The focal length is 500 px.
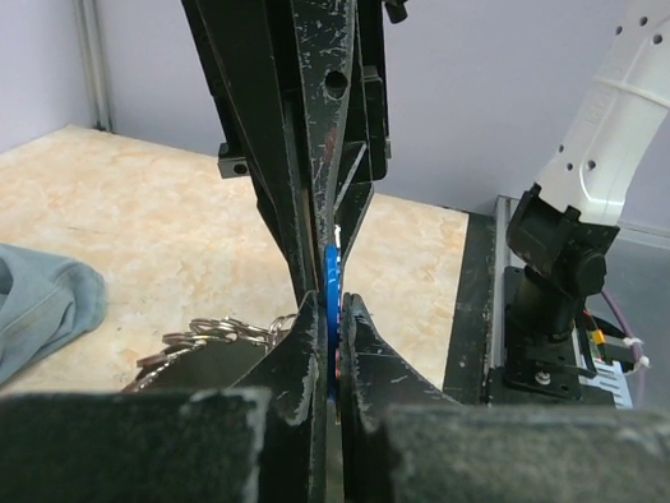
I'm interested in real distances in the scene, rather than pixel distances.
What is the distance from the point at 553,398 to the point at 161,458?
47.9cm

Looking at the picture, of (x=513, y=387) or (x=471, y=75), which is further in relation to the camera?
(x=471, y=75)

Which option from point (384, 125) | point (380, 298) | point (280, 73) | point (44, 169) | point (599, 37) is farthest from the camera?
point (44, 169)

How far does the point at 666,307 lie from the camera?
591 millimetres

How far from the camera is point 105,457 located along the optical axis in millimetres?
33

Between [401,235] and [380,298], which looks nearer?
[380,298]

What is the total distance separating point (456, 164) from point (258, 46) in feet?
2.197

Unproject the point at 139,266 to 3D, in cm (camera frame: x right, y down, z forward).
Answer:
(-21.9, 1.6, 55.8)

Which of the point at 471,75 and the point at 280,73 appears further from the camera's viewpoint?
the point at 471,75

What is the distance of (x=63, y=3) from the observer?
0.794 meters

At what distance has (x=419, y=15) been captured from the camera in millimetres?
696

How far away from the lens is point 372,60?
19.9cm

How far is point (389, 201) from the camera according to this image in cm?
75.6

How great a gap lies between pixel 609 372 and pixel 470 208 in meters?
0.386

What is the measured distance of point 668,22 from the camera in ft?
1.160

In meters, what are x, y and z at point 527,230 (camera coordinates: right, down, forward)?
(0.180, -0.020, 0.463)

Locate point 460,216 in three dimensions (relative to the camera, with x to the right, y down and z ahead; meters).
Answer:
(0.185, -0.052, 0.739)

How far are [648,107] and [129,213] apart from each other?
58.1cm

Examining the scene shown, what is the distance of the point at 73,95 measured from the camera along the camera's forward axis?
34.34 inches

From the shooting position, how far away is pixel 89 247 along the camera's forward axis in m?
0.579

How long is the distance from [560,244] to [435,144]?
0.388 metres

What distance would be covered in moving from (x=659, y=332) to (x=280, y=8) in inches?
22.41

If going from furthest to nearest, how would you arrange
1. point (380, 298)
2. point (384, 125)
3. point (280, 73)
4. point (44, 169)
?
point (44, 169), point (380, 298), point (384, 125), point (280, 73)
